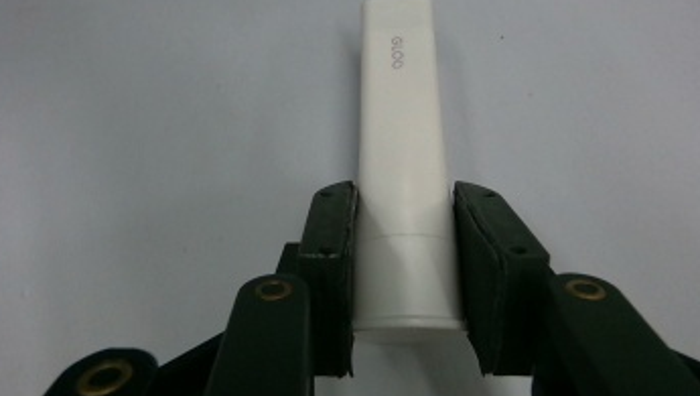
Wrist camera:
> At what distance from the camera does the white flat stick at pixel 400,130 appear? A rough figure will do.
Roughly 3 inches.
> How far back from the lens is the spot at pixel 625,27? A rough figure will do.
Roughly 6 inches.
> Determine whether the spot at pixel 281,281 is positioned farther from the camera than the spot at pixel 57,271. Write 1 for yes and 0 for no.
0
> Could you estimate how far the spot at pixel 514,59 is from the camera? A rough figure will do.
Roughly 5 inches.
